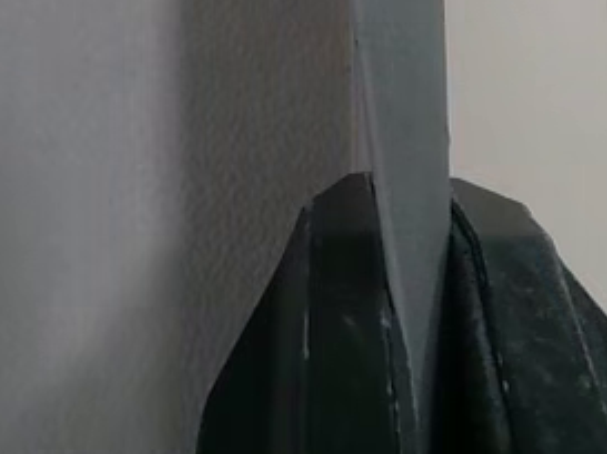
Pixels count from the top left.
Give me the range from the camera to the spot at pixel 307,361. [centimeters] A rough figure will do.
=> Roughly 6 cm
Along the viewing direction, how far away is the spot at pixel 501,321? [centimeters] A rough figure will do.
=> Roughly 7 cm
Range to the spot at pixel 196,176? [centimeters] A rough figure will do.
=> Roughly 10 cm
